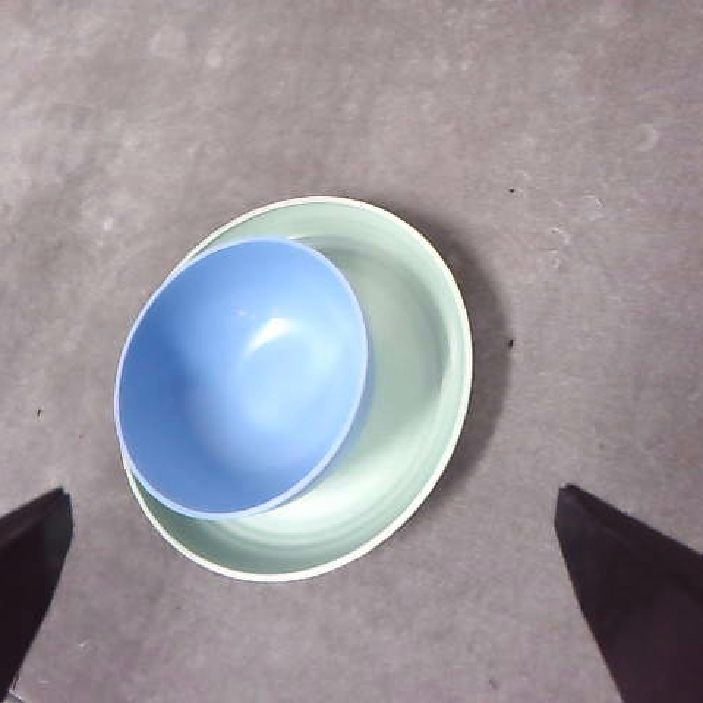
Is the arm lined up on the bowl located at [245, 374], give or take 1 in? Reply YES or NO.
NO
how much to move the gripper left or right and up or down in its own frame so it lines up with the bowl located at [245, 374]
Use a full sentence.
To line the gripper up with the bowl located at [245, 374] in its own frame, it should move 3.8 cm left and 7.2 cm down.
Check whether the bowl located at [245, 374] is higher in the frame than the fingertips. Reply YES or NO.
YES.
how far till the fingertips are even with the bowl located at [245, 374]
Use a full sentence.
Projected onto the approach axis, the distance from the fingertips to the bowl located at [245, 374] comes to 22.9 cm.
